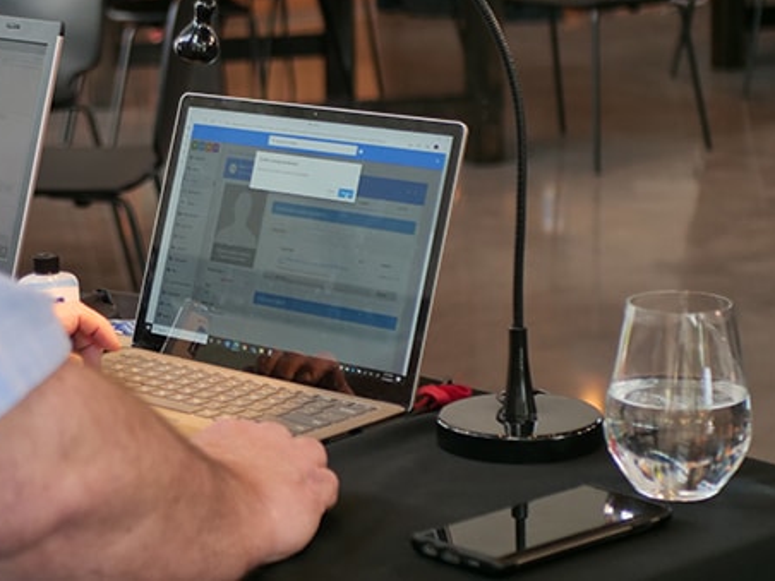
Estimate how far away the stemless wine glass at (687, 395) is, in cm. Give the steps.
Opposite edges: (677, 289), (677, 503)
Actual size: about 15.3 cm
Apparent size = 503 - 289 = 214 px
Focal length: about 2010 px
Distance = focal length * actual size / apparent size = 2010 * 15.3 / 214 = 143.7 cm
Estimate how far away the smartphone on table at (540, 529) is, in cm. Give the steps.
Opposite edges: (412, 544), (669, 511)
Actual size: about 17.6 cm
Apparent size = sqrt((669 - 412)^2 + (544 - 511)^2) = 259 px
Distance = focal length * actual size / apparent size = 2010 * 17.6 / 259 = 136.6 cm
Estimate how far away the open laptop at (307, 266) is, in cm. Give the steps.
Opposite edges: (314, 105), (251, 420)
Actual size: about 27.8 cm
Apparent size = sqrt((314 - 251)^2 + (420 - 105)^2) = 321 px
Distance = focal length * actual size / apparent size = 2010 * 27.8 / 321 = 174.1 cm
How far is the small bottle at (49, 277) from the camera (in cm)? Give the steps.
Opposite edges: (25, 274), (79, 301)
Actual size: about 5.8 cm
Apparent size = sqrt((79 - 25)^2 + (301 - 274)^2) = 60 px
Distance = focal length * actual size / apparent size = 2010 * 5.8 / 60 = 194.3 cm
